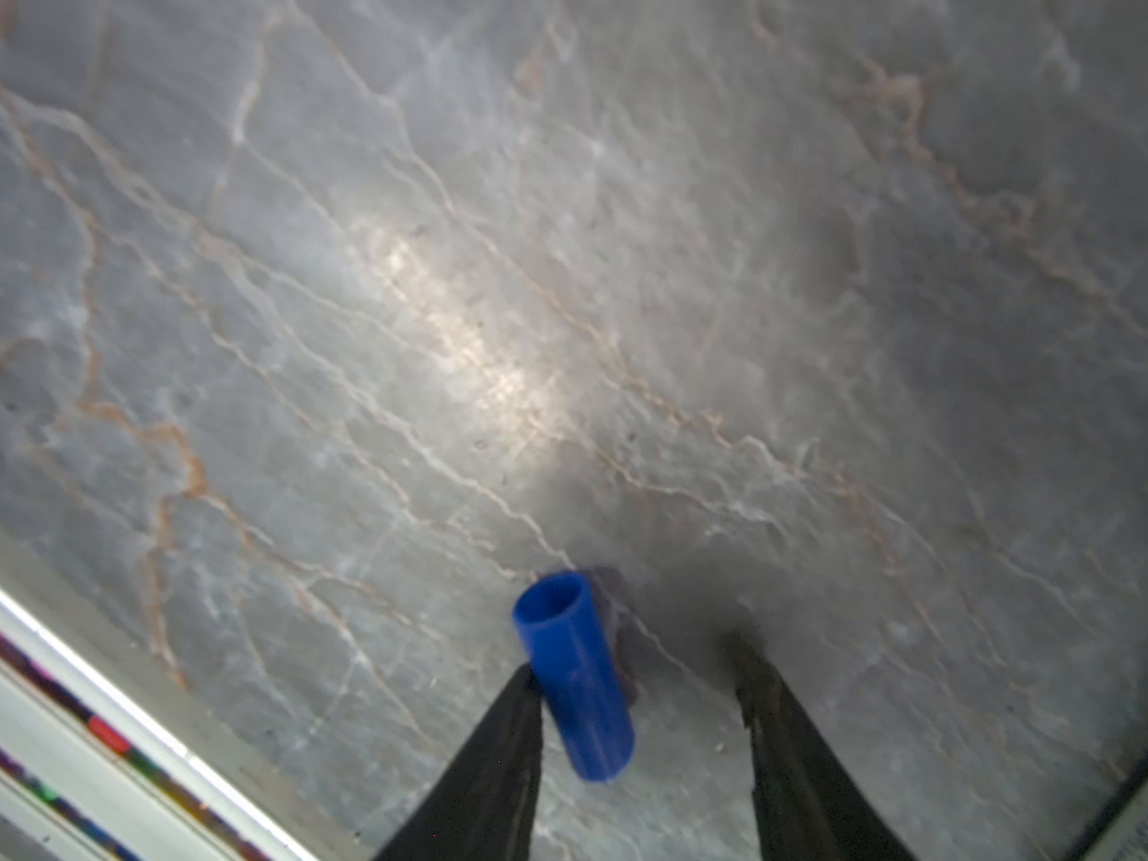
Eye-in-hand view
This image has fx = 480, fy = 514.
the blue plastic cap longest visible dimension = 1.5 inches.
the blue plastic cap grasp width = 0.5 inches.
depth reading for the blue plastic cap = 3.4 inches.
